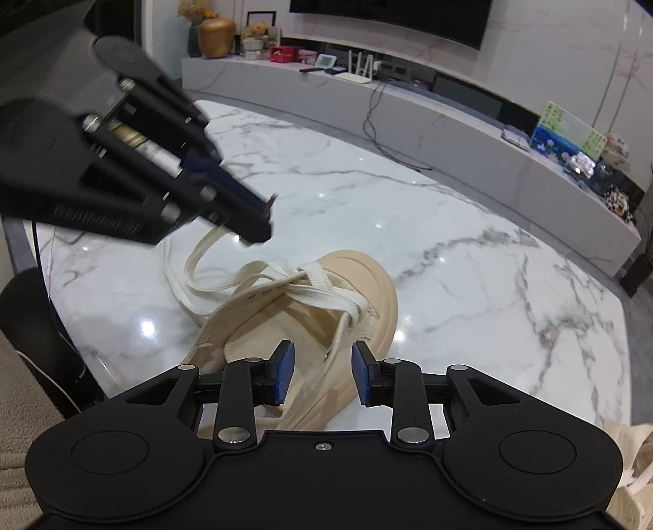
From where the camera is, is the spot at (565, 354) the more distant one compared to the spot at (346, 25)? Answer in JSON.
=> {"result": false}
The spot at (120, 52) is less than 50mm from camera, true? Answer in JSON.
=> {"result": false}
Out of the spot at (94, 126) and the spot at (296, 310), which is closer in? Answer in JSON.
=> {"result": "spot at (94, 126)"}
From the camera, how far is the spot at (458, 201)? Give it in mm. A rough figure will do. Answer in JSON.
=> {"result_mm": 496}
